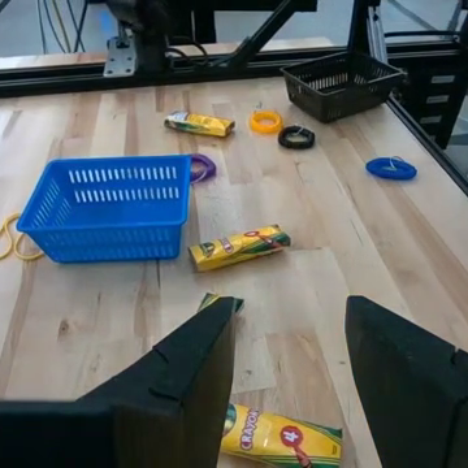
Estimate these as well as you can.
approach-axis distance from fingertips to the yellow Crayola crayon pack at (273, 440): 12.0 centimeters
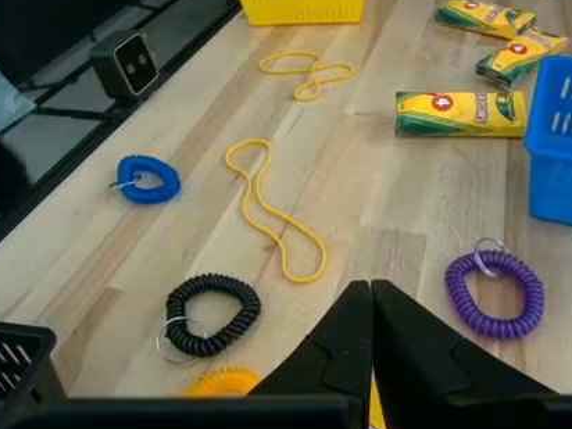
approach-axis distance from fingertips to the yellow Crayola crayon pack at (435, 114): 24.4 centimeters
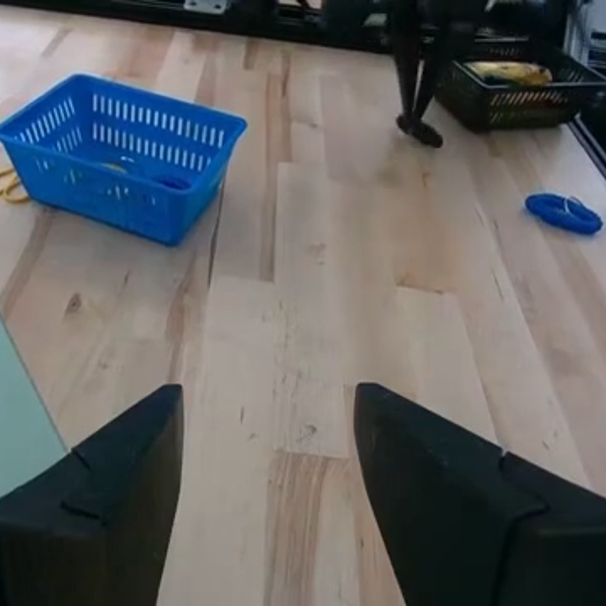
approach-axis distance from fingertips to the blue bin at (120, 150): 37.5 centimeters
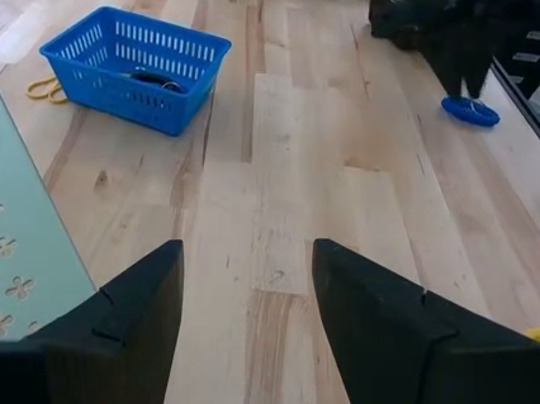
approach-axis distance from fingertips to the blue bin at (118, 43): 37.8 centimeters
